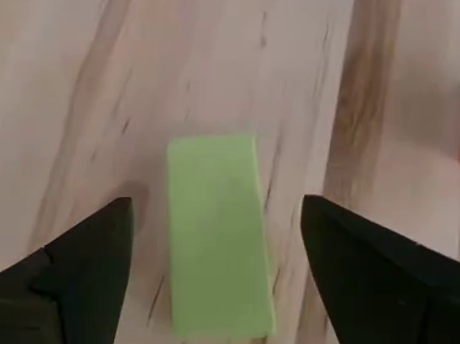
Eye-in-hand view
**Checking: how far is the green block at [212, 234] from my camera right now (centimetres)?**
I'd say 12.1 centimetres.

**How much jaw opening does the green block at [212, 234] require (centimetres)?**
I'd estimate 2.9 centimetres.

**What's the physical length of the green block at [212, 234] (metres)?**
Around 0.061 metres long.

